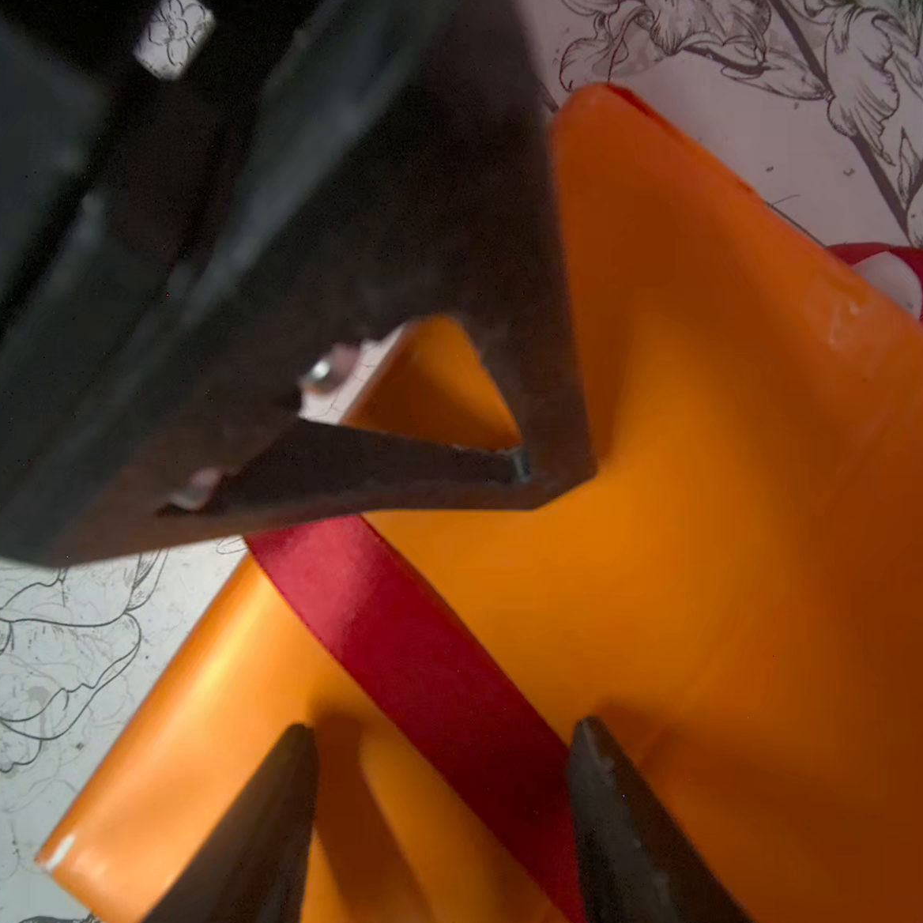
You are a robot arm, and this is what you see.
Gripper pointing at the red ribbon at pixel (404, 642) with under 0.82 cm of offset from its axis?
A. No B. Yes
A
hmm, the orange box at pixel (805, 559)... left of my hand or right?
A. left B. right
B
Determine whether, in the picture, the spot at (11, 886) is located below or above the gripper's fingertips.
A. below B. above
A
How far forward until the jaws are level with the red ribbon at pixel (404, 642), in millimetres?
8 mm
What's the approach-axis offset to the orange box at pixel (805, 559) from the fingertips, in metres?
0.015 m
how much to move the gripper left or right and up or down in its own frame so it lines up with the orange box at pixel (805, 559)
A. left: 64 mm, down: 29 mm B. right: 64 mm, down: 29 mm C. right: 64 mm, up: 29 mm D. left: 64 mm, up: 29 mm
C
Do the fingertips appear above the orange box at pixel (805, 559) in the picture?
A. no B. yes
A
